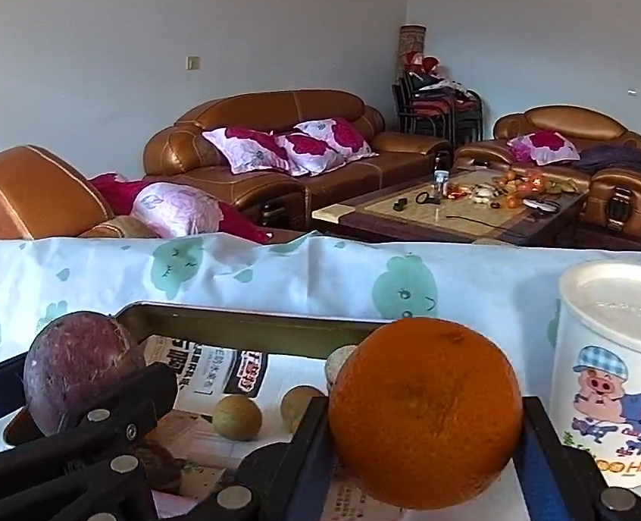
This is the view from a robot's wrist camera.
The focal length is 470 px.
Question: The orange located at (426, 422) from the surface at (331, 519), distance? [meters]
Answer: Roughly 0.077 meters.

Question: Tell me the distance from the viewpoint to the orange located at (426, 422). [meters]
Answer: Estimated at 0.090 meters.

Question: Of the surface at (50, 268) and the surface at (404, 520), which is a longer way from the camera?
Answer: The surface at (50, 268), by depth.

